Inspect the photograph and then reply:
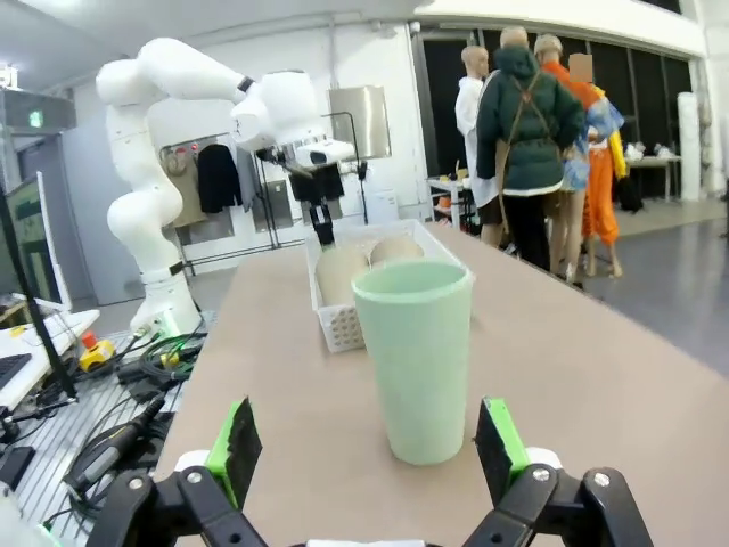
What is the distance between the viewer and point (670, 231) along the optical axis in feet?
11.365

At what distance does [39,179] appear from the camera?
0.749m

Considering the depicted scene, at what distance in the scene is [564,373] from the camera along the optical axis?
0.413 m

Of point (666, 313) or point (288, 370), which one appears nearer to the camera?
point (288, 370)

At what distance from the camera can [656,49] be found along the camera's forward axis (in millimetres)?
3852

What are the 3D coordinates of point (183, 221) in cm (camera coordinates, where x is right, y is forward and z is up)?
(-173.2, 365.8, 63.5)

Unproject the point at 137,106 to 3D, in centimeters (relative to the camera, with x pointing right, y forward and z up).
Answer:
(-52.4, 78.6, 41.7)

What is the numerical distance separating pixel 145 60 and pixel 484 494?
35.88 inches

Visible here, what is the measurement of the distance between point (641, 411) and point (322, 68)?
164.89 inches

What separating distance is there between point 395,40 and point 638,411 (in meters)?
4.393

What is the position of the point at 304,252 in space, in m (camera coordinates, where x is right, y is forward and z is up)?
(-0.160, 1.069, 0.094)

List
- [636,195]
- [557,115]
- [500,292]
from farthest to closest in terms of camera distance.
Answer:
[636,195] > [557,115] > [500,292]

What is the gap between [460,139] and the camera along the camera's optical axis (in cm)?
424.2

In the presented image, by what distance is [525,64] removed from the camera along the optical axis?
5.519ft

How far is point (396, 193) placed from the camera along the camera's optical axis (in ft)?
13.914

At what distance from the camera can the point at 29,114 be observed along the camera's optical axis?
111.04 inches

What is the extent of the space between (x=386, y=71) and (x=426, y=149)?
0.935m

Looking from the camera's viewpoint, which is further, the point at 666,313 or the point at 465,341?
the point at 666,313

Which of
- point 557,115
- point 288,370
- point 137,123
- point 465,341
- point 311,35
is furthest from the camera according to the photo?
point 311,35

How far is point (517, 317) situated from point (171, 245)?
0.808 meters

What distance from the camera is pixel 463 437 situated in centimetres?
33.8

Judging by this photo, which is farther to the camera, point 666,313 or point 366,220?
point 366,220

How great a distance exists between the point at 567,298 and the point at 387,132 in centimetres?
377.3
